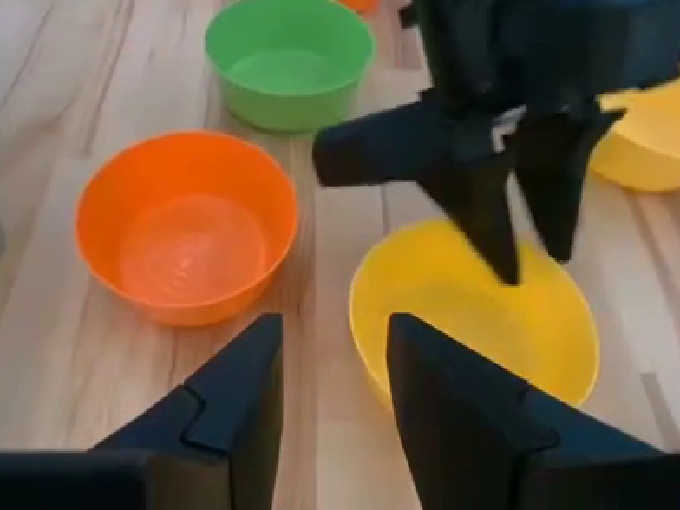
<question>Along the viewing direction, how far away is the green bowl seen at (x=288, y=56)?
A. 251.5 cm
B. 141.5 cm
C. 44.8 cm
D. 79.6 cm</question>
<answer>C.</answer>
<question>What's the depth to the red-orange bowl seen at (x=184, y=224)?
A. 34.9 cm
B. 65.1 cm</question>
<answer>A.</answer>
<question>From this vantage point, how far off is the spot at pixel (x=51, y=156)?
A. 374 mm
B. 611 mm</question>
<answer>A.</answer>
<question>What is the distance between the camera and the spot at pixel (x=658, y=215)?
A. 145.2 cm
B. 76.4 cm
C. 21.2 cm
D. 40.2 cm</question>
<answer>D.</answer>
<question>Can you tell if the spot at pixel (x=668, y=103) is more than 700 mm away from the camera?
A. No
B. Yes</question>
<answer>A.</answer>
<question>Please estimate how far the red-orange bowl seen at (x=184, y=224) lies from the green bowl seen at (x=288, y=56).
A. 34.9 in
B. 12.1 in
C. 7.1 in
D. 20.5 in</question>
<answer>C.</answer>
